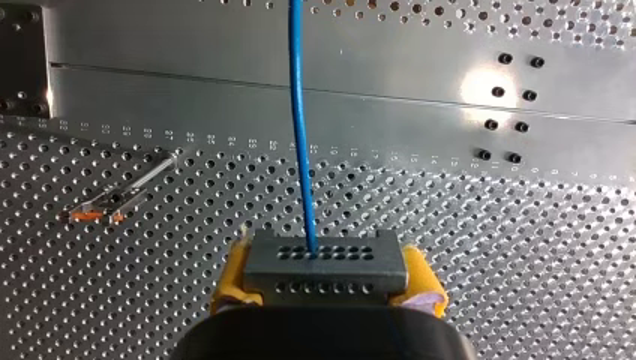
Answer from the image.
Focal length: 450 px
measured depth of the spot at <42, 299>: 48.6 cm
line length the spot at <237, 195> to the spot at <612, 246>: 39.4 cm
distance from camera to the spot at <41, 135>: 43.5 cm
measured depth of the spot at <456, 243>: 47.5 cm
the spot at <237, 195> camera distance: 45.6 cm
camera-to-spot at <170, 305> distance: 49.4 cm
the spot at <219, 156> range from camera: 44.4 cm
